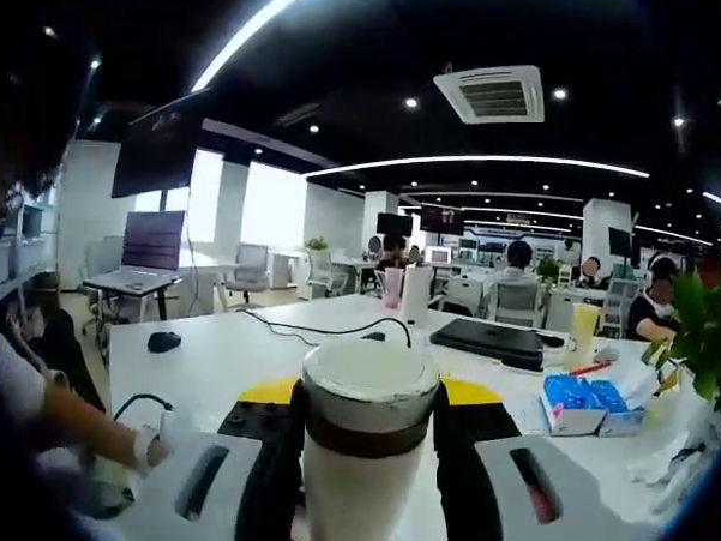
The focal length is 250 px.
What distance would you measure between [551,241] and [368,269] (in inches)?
172.94

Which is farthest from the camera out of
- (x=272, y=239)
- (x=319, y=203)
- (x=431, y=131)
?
(x=319, y=203)

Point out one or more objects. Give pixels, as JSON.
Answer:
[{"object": "cup lid", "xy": [371, 391]}]

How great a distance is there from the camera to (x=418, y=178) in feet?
17.923

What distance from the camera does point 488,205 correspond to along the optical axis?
208.95 inches

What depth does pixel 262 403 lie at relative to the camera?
81 millimetres

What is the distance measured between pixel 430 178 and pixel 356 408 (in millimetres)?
5864

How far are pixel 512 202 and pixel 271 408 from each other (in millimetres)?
6283

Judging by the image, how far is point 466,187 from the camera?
5.118 m

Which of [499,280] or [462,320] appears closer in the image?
[462,320]

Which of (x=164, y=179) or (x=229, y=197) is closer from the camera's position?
(x=164, y=179)

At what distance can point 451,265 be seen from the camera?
10.177 ft

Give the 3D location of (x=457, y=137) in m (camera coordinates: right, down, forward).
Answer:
(1.476, -2.037, 3.285)

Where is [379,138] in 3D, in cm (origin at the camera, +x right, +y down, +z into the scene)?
(31.1, -219.1, 379.9)

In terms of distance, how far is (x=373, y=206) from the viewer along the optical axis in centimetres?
622.4

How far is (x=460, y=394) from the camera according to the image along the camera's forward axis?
0.088 m

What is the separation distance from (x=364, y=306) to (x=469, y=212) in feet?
17.012

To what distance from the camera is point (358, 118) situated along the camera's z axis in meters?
3.215
